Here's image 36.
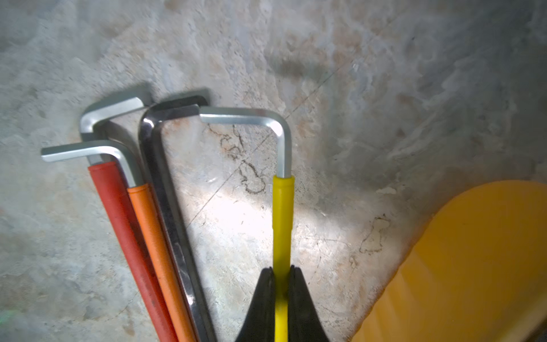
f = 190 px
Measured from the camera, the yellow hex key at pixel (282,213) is 80 millimeters away.
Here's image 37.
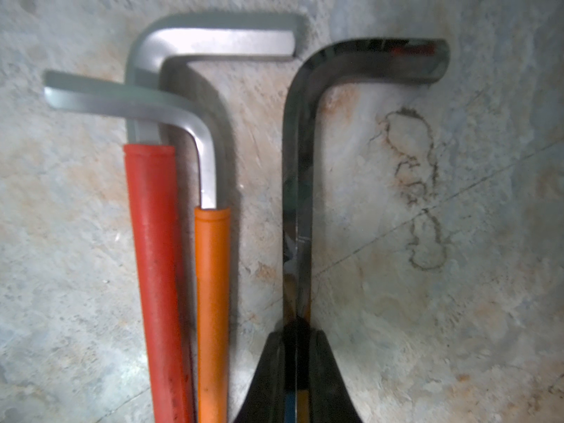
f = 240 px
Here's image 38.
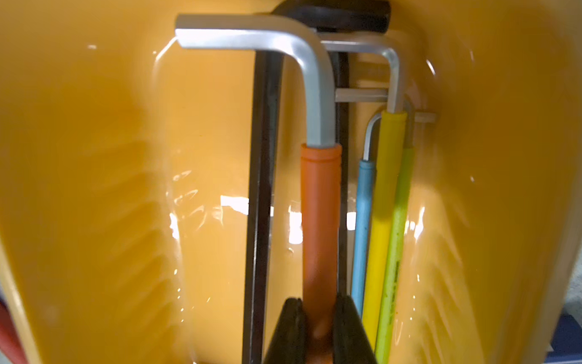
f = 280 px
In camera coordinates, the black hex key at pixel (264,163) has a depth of 106 millimeters.
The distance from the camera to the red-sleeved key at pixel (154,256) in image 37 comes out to 77 millimeters.
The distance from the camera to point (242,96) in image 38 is 122 millimeters.
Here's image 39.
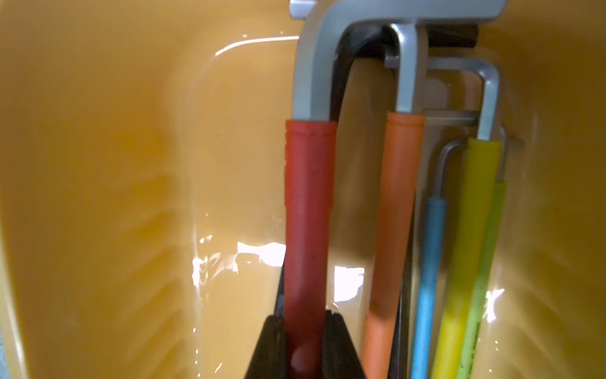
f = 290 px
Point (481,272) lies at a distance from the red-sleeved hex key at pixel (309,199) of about 71 millimeters.
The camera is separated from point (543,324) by 102 millimeters.
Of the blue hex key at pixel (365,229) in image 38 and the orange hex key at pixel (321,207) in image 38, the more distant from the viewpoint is the blue hex key.
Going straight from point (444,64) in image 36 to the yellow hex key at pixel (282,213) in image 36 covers 112 millimeters.
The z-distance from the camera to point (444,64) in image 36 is 100 millimeters.
